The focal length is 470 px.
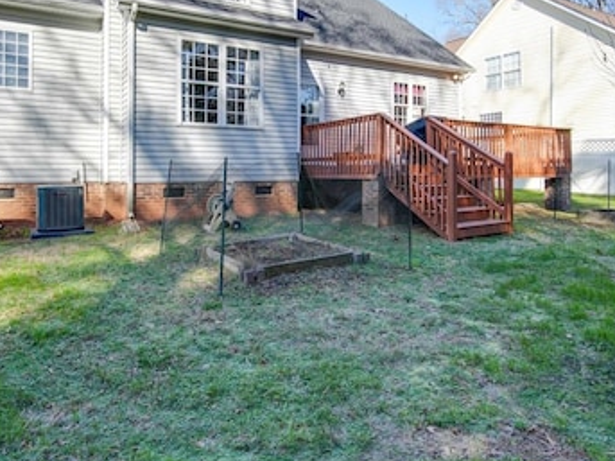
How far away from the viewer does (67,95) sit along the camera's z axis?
351 inches

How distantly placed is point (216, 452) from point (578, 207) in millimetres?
13169

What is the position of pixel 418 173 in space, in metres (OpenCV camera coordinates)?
(1.89, -1.07, 8.51)

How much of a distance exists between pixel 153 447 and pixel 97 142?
26.8ft

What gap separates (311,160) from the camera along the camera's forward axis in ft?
36.7

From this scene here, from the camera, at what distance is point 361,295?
17.5 feet

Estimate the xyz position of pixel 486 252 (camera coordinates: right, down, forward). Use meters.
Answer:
(2.59, 0.24, 7.47)

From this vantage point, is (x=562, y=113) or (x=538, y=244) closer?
(x=538, y=244)

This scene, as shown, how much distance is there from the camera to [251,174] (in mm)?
10436

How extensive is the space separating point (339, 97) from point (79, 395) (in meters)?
11.2

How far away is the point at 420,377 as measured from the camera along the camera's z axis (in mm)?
3600

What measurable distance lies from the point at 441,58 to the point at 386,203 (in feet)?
25.2

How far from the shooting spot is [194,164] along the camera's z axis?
9.61 metres

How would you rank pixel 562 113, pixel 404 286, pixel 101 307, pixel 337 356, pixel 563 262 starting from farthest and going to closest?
1. pixel 562 113
2. pixel 563 262
3. pixel 404 286
4. pixel 101 307
5. pixel 337 356

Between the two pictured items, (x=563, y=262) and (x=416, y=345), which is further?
(x=563, y=262)

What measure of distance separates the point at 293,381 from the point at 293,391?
0.15 meters

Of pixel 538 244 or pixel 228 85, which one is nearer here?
pixel 538 244

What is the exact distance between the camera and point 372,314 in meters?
4.78

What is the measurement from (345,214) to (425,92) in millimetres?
6483

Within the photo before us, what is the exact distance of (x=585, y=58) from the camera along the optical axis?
17.5 m

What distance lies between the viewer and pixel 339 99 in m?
13.0

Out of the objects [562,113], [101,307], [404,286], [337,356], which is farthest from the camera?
[562,113]

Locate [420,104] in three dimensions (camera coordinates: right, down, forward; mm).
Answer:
(3409, -3972, 14757)
